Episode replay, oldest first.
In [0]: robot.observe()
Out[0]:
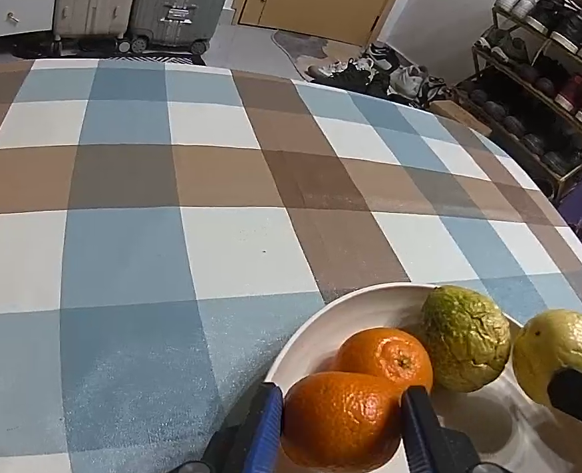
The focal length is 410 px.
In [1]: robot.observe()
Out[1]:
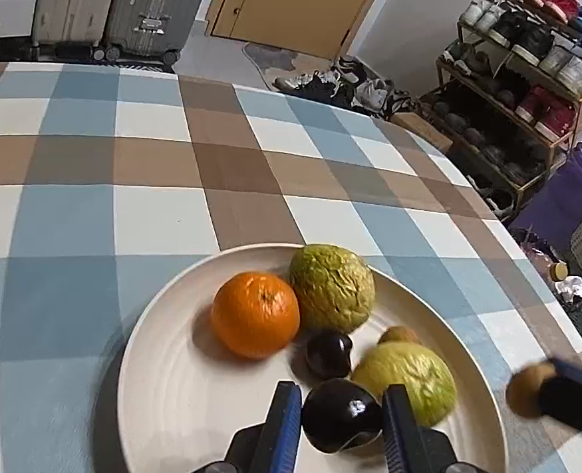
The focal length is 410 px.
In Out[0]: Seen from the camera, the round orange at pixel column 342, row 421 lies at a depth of 12.0 centimeters.
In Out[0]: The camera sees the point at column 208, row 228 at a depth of 26.0 centimeters.
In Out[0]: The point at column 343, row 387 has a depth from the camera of 12.7 centimeters.
